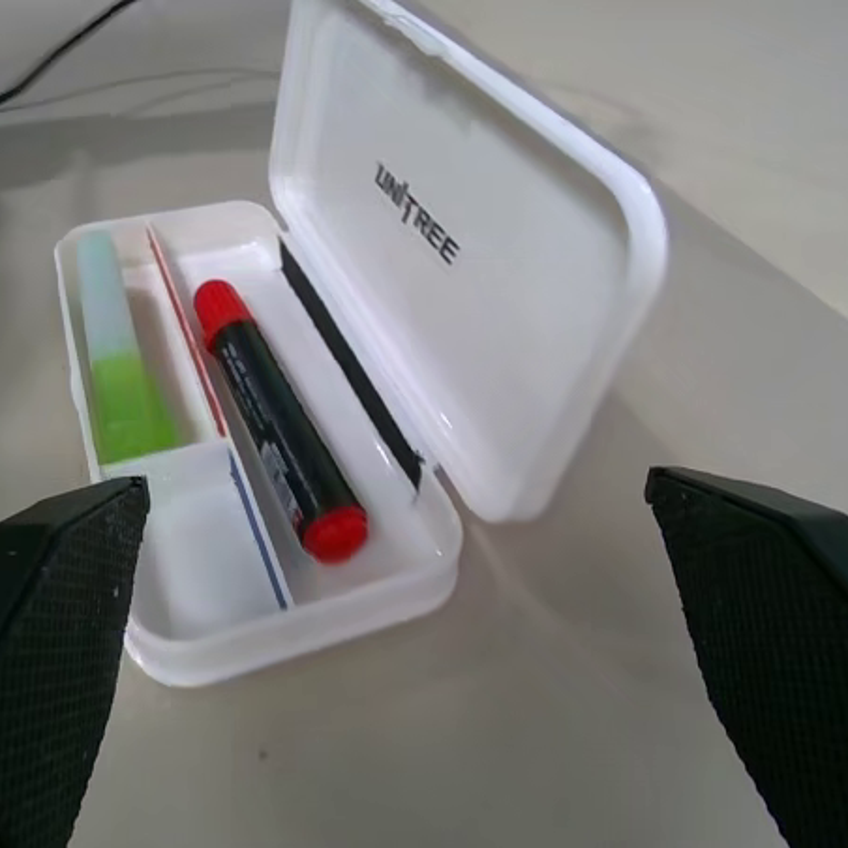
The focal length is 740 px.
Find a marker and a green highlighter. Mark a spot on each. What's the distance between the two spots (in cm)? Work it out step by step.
Marker: pixel (323, 511), depth ≈ 17.0 cm
Green highlighter: pixel (132, 421), depth ≈ 18.7 cm
Gap in the image plane ≈ 5.3 cm
Depth gap = 18.7 - 17.0 = 1.7 cm
Distance = √(gap in the image plane² + depth gap²) = √(5.3² + 1.7²) = 5.6 cm
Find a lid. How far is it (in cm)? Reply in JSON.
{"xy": [483, 248], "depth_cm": 16.3}
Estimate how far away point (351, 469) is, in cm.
19.6
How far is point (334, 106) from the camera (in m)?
0.223
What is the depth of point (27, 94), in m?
0.374
